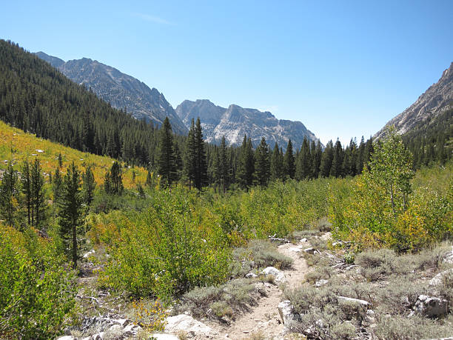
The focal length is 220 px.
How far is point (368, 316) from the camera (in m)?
4.516
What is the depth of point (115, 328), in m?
4.781
